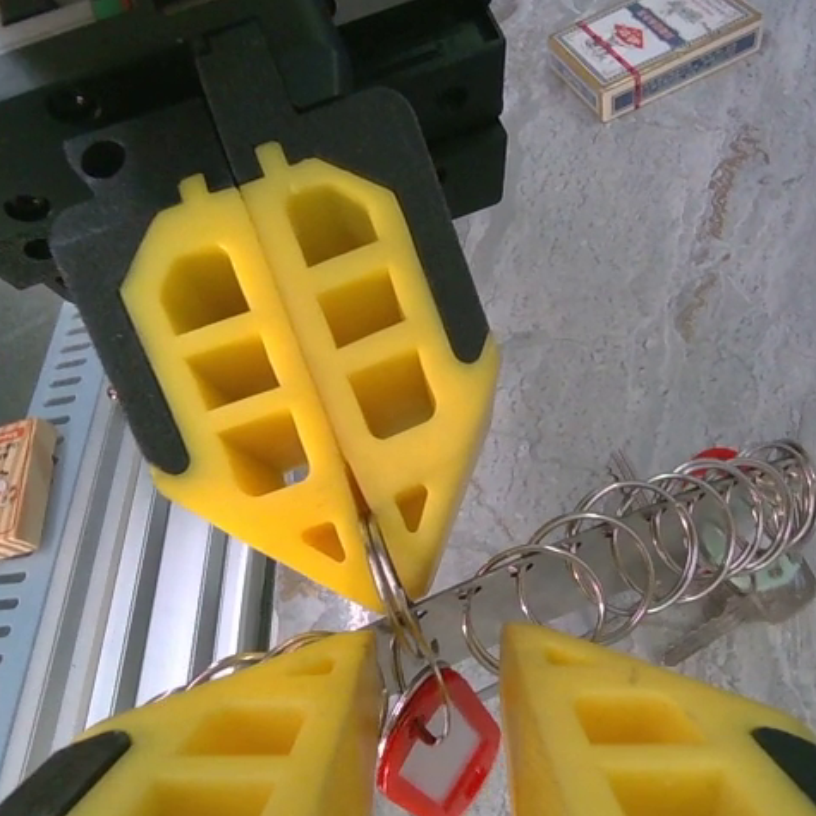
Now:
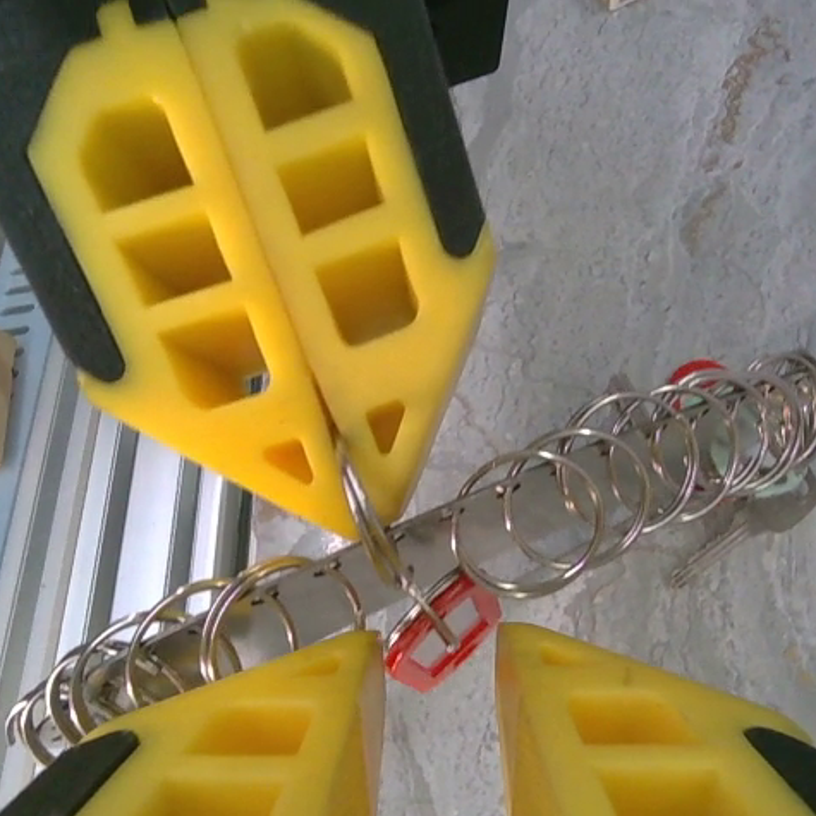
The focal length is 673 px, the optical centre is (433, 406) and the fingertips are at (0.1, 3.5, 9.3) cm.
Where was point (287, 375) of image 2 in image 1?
[324, 465]
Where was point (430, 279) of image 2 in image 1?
[444, 381]
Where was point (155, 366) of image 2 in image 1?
[214, 460]
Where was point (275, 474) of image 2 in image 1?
[312, 553]
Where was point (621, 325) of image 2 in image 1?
[622, 408]
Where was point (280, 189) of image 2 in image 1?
[320, 313]
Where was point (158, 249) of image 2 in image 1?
[219, 364]
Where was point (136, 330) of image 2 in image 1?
[199, 430]
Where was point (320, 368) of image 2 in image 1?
[353, 458]
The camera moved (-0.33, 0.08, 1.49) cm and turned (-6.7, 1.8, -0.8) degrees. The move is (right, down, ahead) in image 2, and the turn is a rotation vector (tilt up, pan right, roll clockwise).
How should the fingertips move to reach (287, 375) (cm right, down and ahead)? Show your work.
In image 1: (324, 465)
Lens distortion: too large to triangulate
Estimated depth ~ 7.8 cm
Right of the camera = (x - centre x) * depth / focal length = (287 - 433) * 7.8 / 673 = -1.7 cm
Down from the camera = (y - centre y) * depth / focal length = (375 - 406) * 7.8 / 673 = -0.4 cm
From the fingertips = (right, down, depth) - fingertips = (-1.7, -0.4, 7.8) - (0.1, 3.5, 9.3) = (-1.8, -3.9, -1.5) cm
Would closing now pinch that exact spot? no
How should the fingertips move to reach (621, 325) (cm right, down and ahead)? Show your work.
In image 1: (622, 408)
Lens distortion: small
Without the rotation = (622, 408) rotated by (6.7, -1.8, 0.8) degrees = (601, 332)
Disparity in x = 601 - 621 = -20 px
Pixels from centre = 601 - 433 = 168 px
Depth = (focal length * move right - pixels from centre * move ahead) / disparity = (673 * (-0.33) - 168 * 1.49) / (-20) = (-222.09 - 250.32) / (-20) = -472.41 / (-20) = 23.6 cm
Right of the camera = (x - centre x) * depth / focal length = (621 - 433) * 23.6 / 673 = 6.6 cm
Down from the camera = (y - centre y) * depth / focal length = (325 - 406) * 23.6 / 673 = -2.8 cm
From the fingertips = (right, down, depth) - fingertips = (6.6, -2.8, 23.6) - (0.1, 3.5, 9.3) = (6.5, -6.3, 14.3) cm
Would closing now pinch that exact spot? no
